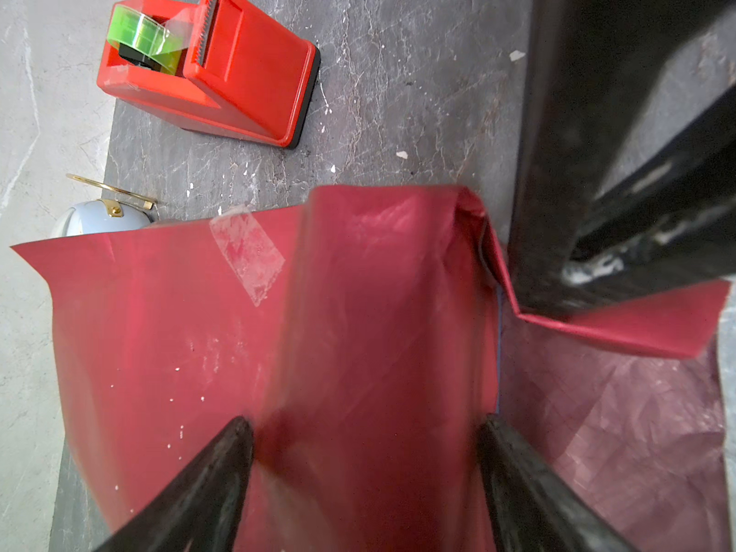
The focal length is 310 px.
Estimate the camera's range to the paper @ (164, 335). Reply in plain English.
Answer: I'd estimate 12.1 cm.
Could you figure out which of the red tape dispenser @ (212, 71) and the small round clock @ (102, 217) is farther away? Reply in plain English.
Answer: The small round clock, I'd say.
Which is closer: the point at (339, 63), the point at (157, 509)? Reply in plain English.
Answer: That's the point at (157, 509).
